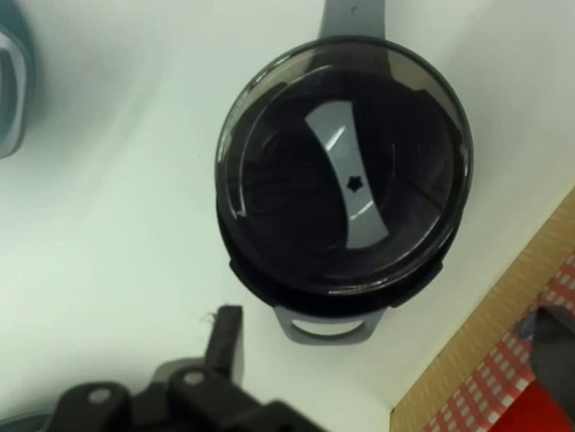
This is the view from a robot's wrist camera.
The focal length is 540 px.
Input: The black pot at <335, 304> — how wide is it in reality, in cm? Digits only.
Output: 12.5
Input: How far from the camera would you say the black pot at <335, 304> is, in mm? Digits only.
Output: 257
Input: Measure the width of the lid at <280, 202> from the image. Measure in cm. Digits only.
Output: 12.4
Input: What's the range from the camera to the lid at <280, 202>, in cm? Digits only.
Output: 23.3
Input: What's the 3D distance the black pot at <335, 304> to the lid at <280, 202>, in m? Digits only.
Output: 0.058
